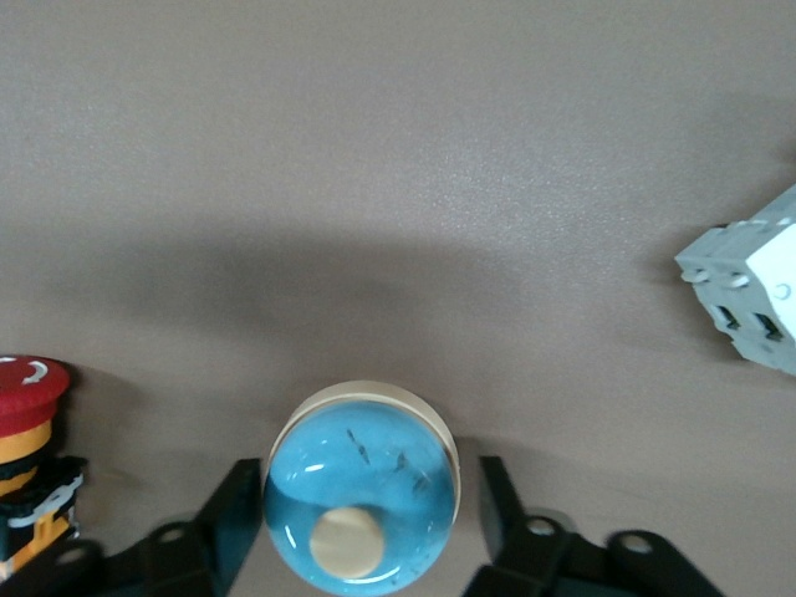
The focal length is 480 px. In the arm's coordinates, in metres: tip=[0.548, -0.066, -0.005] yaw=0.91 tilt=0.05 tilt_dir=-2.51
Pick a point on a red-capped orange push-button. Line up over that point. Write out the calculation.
Red-capped orange push-button: at (34, 382)
Spot straight below the gripper: (369, 475)
Gap right in the picture ~ -0.103 m
Gap up in the picture ~ 0.036 m
Picture right, in the arm's axes = (cos(yaw), sin(yaw)) = (cos(0.91), sin(0.91)) = (0.614, 0.790)
Picture up, in the arm's axes = (-sin(yaw), cos(yaw)) = (-0.790, 0.614)
Move = gap right * picture right + gap up * picture up = -0.103 * (0.614, 0.790) + 0.036 * (-0.790, 0.614) = (-0.092, -0.059) m
Goal = tip + move = (0.548, -0.066) + (-0.092, -0.059) = (0.456, -0.125) m
Distance to move = sqrt((-0.092)**2 + (-0.059)**2) = 0.109 m
Lined up to begin with (within 0.02 m)? 0.109 >= 0.02, so no
